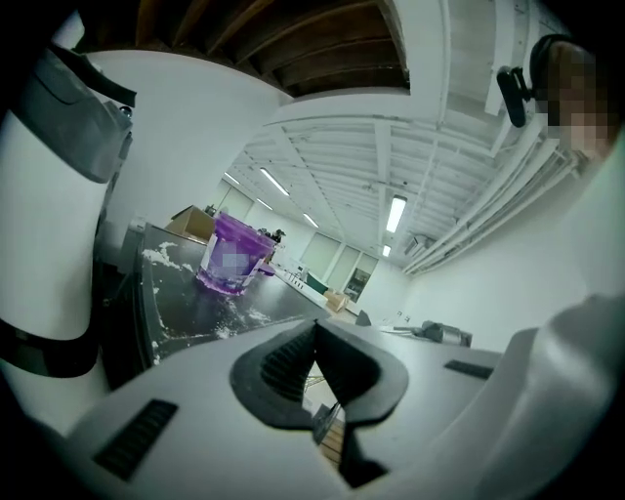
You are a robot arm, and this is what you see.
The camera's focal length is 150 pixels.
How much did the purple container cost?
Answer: The photo doesn't show a price, so I can't tell what it cost.
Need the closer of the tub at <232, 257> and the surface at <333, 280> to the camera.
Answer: The tub at <232, 257>.
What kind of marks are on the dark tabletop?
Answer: White, patchy smears
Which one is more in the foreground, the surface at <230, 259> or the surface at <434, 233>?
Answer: The surface at <230, 259>.
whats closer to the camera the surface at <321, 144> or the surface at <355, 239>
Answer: The surface at <321, 144>.
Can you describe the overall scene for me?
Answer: This is a wide, fisheye view of a white-walled indoor room with lit strip lights and pipes overhead, seen past a gripper with black fingers. A purple container stands on a dark table to the left, with a cardboard box behind it. Part of a person's blurred head shows at the upper right.
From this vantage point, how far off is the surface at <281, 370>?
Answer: 7 centimetres.
